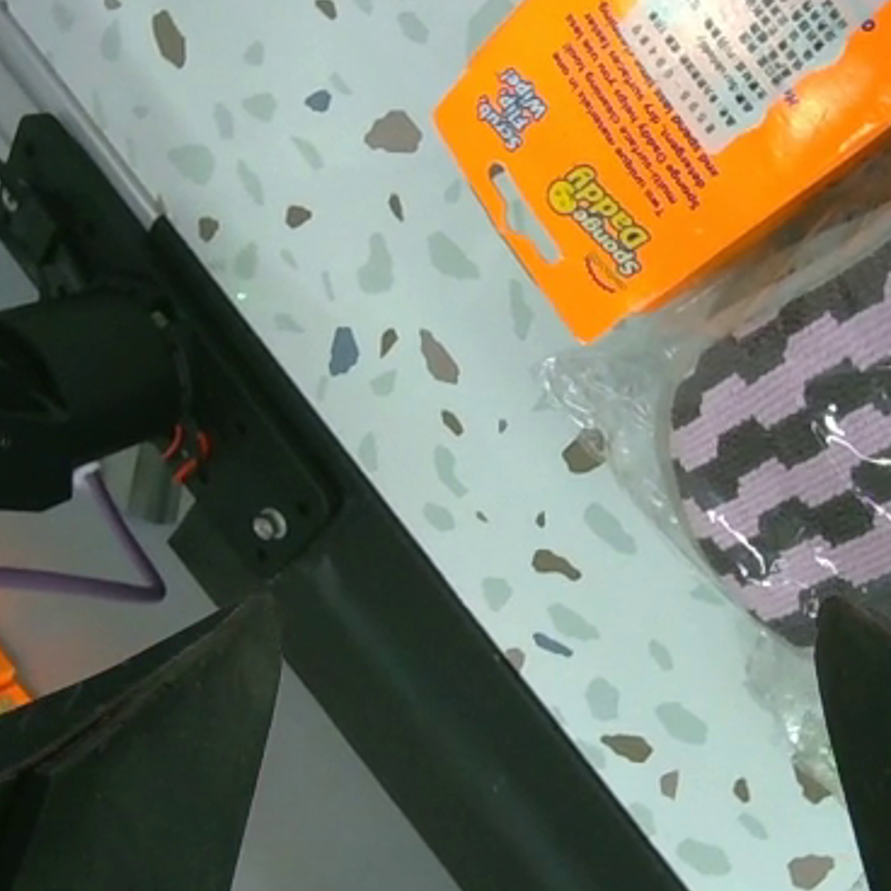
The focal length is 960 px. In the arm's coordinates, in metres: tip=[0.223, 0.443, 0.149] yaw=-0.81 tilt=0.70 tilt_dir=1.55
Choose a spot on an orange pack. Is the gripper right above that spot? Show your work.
Orange pack: pixel (705, 61)
Going straight down, the gripper lands at: (735, 461)
Offset right in the image ≈ -0.013 m
Offset up in the image ≈ 0.082 m
Image right, in the arm's axes = (cos(yaw), sin(yaw)) = (cos(-0.81), sin(-0.81)) = (0.689, -0.724)
Image up, in the arm's axes = (-sin(yaw), cos(yaw)) = (0.724, 0.689)
Move = offset right * image right + offset up * image up = -0.013 * (0.689, -0.724) + 0.082 * (0.724, 0.689) = (0.050, 0.066) m
Goal = tip + move = (0.223, 0.443) + (0.050, 0.066) = (0.273, 0.509) m
Distance to move = sqrt(0.050^2 + 0.066^2) = 0.083 m
Lined up (within 0.02 m)? 0.083 >= 0.02, so no
